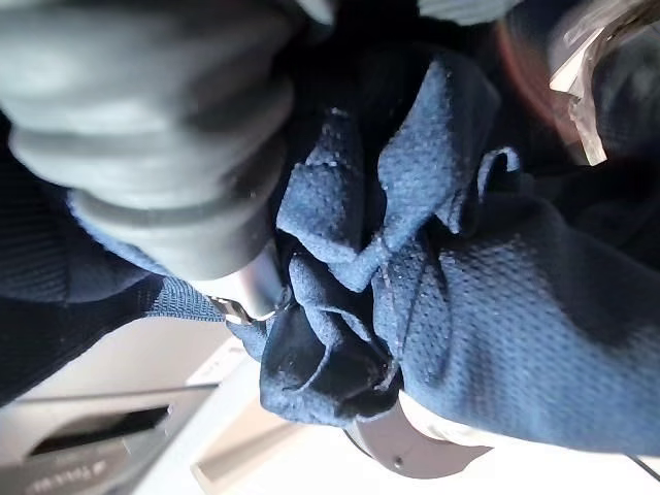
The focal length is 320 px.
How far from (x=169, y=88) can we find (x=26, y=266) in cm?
7.4

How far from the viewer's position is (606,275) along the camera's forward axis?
0.253 feet

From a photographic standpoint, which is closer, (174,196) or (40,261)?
(174,196)

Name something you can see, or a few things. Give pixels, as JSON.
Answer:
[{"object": "blue mesh cloth", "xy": [433, 299]}]

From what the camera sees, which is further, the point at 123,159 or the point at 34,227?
the point at 34,227

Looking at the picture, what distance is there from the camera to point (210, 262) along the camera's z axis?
0.074 meters

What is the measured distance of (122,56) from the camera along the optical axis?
1.66 inches

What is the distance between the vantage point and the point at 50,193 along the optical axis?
8.5 centimetres

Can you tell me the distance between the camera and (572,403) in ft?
0.242

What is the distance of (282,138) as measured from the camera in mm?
70

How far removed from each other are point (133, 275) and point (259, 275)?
4.9 cm

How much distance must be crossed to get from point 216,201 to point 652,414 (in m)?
0.104

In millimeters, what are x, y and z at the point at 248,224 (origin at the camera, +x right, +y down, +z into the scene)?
(-14, -8, 70)

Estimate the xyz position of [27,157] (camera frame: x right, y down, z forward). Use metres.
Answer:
(-0.048, -0.018, 0.055)

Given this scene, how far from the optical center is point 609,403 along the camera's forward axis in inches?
2.80

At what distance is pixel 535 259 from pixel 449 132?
0.115 feet

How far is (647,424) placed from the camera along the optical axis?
0.071 m
